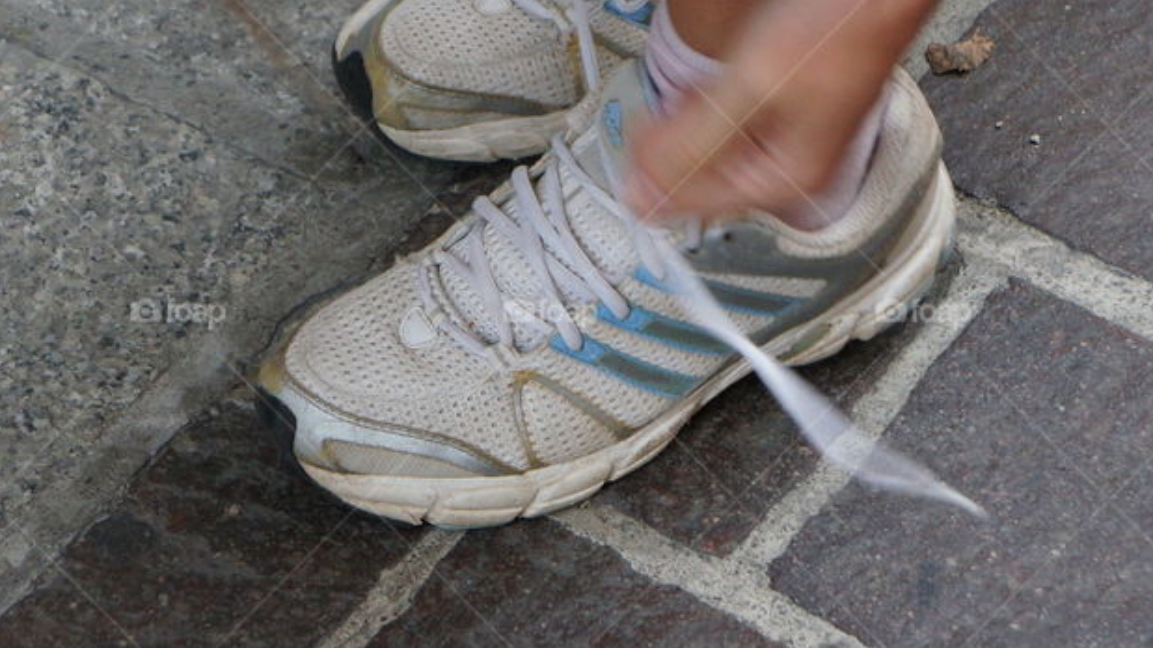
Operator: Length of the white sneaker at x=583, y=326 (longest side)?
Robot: Around 24.6 centimetres long.
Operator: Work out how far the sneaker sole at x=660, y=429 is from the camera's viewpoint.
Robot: Approximately 91.6 centimetres.
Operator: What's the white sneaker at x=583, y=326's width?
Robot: 11.1 centimetres wide.
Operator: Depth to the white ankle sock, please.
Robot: 84.2 centimetres or so.
